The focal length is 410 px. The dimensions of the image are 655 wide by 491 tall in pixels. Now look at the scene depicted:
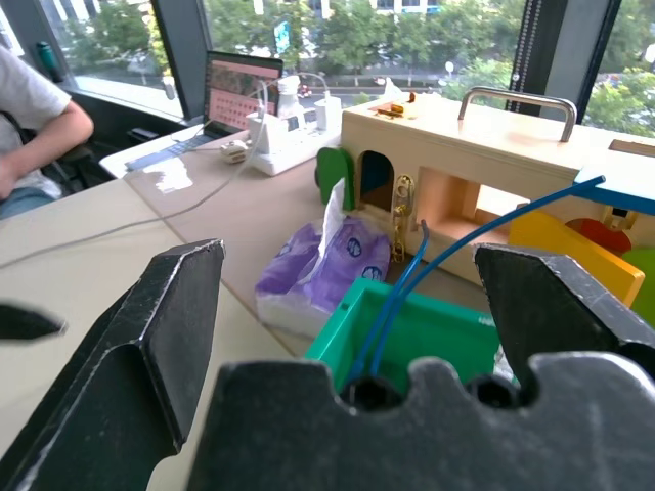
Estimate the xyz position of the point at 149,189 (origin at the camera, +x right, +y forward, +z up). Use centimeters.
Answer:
(-28.1, 66.0, 9.3)

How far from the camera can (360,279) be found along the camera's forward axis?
1.021 ft

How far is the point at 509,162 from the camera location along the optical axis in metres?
0.314

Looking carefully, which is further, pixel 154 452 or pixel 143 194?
pixel 143 194

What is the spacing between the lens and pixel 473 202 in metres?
0.438

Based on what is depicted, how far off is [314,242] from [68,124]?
905 mm

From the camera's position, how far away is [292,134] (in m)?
0.632

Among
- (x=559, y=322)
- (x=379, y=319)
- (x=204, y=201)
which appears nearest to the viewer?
(x=559, y=322)

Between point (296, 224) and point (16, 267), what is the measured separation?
359 mm

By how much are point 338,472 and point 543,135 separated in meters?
0.374

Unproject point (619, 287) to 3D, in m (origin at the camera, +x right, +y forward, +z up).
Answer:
(0.181, 0.242, -0.025)

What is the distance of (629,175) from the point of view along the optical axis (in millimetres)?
261

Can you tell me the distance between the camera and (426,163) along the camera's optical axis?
364 millimetres

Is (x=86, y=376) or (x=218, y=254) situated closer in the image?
(x=86, y=376)

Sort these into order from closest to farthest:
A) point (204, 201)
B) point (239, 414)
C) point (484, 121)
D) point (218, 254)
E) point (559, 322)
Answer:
1. point (239, 414)
2. point (559, 322)
3. point (218, 254)
4. point (484, 121)
5. point (204, 201)

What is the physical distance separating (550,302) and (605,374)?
0.025 metres

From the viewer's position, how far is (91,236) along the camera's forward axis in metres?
0.553

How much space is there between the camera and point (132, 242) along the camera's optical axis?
52.8 cm

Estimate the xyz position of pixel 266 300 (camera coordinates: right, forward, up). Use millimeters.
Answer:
(-48, 351, -47)

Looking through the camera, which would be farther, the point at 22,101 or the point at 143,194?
the point at 22,101

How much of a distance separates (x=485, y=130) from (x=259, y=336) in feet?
0.909

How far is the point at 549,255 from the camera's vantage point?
0.077 meters

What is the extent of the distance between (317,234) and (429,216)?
0.118 metres
